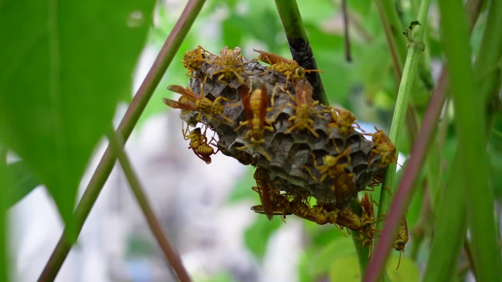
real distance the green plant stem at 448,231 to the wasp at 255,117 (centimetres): 6.7
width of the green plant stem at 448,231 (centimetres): 0.9
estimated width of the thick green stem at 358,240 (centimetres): 0.6
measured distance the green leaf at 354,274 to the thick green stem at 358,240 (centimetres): 4.5
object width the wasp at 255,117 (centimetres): 0.7
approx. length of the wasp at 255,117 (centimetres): 2.0
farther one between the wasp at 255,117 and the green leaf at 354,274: green leaf
